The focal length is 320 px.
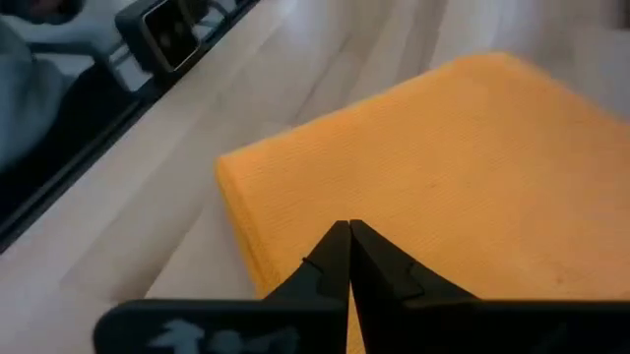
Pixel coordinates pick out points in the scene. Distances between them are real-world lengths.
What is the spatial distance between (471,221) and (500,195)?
23 mm

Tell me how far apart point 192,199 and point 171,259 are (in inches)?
1.42

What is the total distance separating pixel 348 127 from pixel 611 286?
13.5cm

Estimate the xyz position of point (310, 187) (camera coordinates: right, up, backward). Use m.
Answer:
(-0.003, -0.004, -0.161)

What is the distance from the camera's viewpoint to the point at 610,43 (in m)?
0.231

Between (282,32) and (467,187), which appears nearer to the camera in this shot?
(467,187)

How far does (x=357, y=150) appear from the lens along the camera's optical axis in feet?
0.564

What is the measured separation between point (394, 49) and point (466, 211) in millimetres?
157

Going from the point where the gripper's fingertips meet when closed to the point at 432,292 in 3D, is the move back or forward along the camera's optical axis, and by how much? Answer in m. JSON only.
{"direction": "back", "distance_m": 0.049}

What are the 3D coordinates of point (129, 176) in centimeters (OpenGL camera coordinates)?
(-11.6, 0.1, -19.7)

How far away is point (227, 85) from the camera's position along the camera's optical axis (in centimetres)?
24.6

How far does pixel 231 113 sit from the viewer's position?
0.224 meters

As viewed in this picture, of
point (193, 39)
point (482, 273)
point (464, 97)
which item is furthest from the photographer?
point (193, 39)

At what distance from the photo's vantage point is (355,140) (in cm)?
17.6

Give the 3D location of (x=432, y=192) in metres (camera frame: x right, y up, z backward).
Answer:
(0.057, -0.007, -0.156)

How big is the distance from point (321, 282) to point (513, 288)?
10.5cm

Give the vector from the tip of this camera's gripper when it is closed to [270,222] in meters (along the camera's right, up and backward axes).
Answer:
(-0.032, -0.002, -0.042)

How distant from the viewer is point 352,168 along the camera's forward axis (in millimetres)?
166

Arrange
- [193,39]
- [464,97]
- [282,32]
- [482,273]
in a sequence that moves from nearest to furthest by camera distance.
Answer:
[482,273], [464,97], [193,39], [282,32]

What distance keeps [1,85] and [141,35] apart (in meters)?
0.419

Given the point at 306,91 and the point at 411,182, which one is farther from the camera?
the point at 306,91

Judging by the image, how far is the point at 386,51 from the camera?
0.253 m

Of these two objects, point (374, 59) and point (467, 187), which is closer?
point (467, 187)

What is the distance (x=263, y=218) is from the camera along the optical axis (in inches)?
5.98

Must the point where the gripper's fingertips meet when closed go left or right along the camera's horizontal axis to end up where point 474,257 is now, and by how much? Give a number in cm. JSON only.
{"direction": "right", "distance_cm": 5.8}

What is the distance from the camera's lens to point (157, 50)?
0.758 feet

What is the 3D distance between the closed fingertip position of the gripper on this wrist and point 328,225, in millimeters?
40
